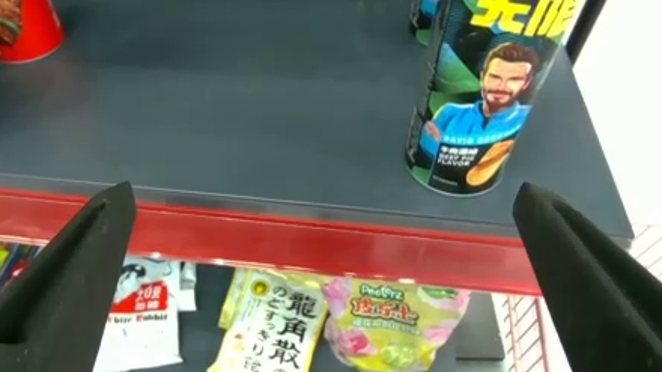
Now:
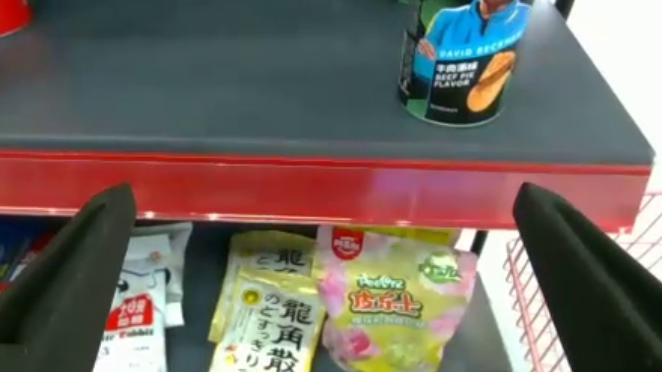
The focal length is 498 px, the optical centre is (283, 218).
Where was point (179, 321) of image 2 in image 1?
[192, 307]
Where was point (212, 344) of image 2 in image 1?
[222, 330]
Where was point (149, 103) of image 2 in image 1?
[173, 148]
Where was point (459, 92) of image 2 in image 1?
[459, 170]
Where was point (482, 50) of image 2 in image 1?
[482, 140]
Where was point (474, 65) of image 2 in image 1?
[475, 151]
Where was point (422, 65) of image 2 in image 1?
[427, 142]
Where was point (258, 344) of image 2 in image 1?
[264, 334]
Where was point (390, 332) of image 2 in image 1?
[387, 335]
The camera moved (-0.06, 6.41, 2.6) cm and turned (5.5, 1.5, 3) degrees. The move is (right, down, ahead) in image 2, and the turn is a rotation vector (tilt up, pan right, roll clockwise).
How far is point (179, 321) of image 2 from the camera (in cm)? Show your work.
Match in image 1: (192, 307)
Lens distortion: small
Corrected for the turn = (192, 307) rotated by (-5.5, -1.5, -3) degrees = (182, 363)
Parallax in y = 363 - 321 = 42 px
Pixels from centre = 363 - 218 = 145 px
Depth = (focal length * move down - pixels from centre * move ahead) / parallax = (498 * 6.41 - 145 * 2.6) / 42 = (3192.18 - 377) / 42 = 2815.18 / 42 = 67.0 cm
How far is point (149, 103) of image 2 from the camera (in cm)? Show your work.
Match in image 1: (173, 148)
Lens distortion: small
Corrected for the turn = (173, 148) rotated by (-5.5, -1.5, -3) degrees = (158, 202)
Parallax in y = 202 - 103 = 99 px
Pixels from centre = 202 - 218 = -16 px
Depth = (focal length * move down - pixels from centre * move ahead) / parallax = (498 * 6.41 - (-16) * 2.6) / 99 = (3192.18 - (-41.6)) / 99 = 3233.78 / 99 = 32.7 cm
